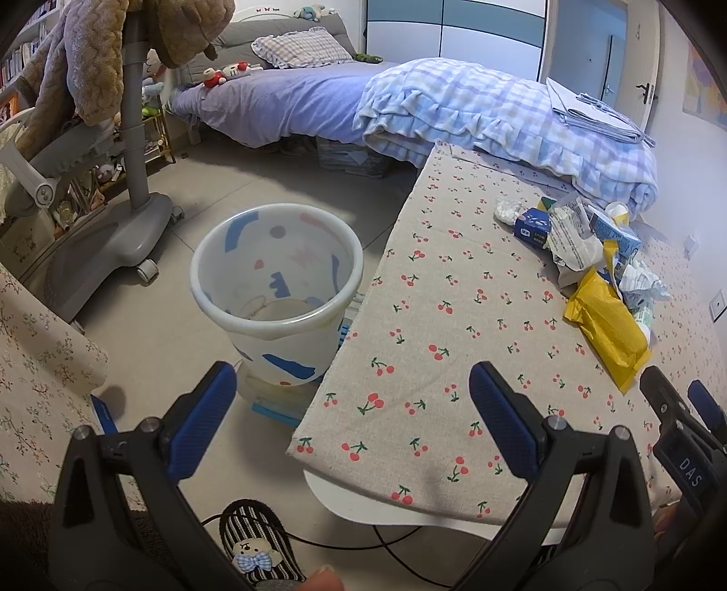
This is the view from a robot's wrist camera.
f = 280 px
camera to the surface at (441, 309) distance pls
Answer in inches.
approx. 9.1 inches

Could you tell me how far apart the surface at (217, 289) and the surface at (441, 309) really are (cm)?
approx. 26.0 centimetres

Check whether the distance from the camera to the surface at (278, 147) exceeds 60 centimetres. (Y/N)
Y

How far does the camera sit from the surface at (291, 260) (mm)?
approx. 398 millimetres

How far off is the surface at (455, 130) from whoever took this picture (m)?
approx. 0.470 metres

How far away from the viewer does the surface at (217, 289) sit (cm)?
approx. 32.0 centimetres

